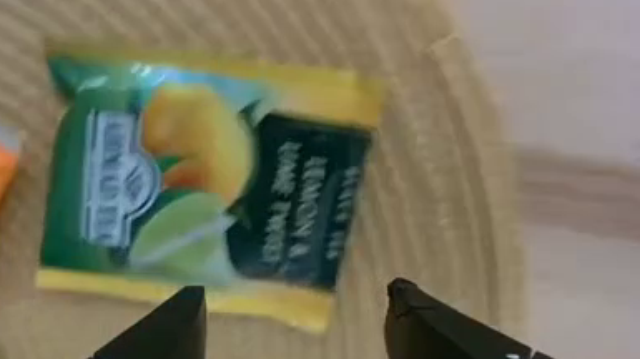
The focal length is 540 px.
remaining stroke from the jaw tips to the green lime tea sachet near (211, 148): 3.1cm
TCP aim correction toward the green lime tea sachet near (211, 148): Left by 2.1cm, up by 2.7cm
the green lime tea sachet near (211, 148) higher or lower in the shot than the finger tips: Higher
